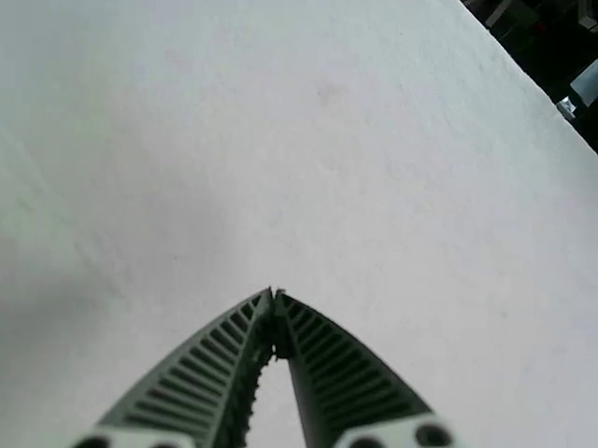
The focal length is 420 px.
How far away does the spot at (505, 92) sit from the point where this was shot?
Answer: 28.9 centimeters
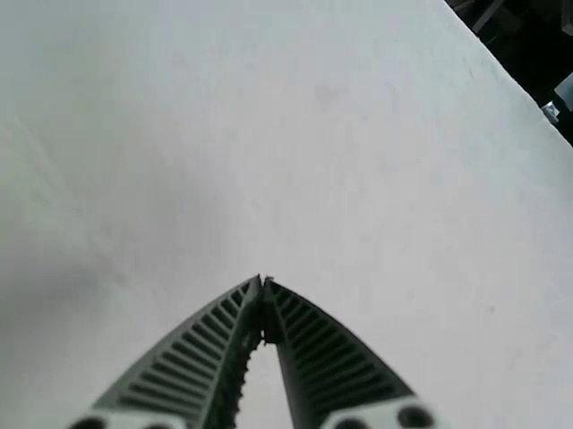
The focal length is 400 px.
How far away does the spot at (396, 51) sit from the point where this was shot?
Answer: 27.1 centimeters
